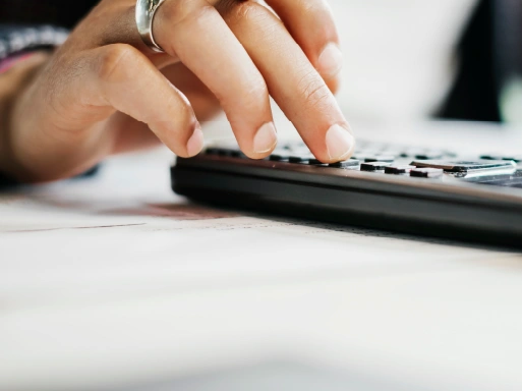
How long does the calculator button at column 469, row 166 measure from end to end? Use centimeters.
3.1 centimeters
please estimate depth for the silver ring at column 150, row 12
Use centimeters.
36.1 centimeters
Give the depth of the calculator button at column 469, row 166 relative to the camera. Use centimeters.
32.2 centimeters
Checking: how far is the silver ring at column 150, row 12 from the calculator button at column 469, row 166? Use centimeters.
11.7 centimeters
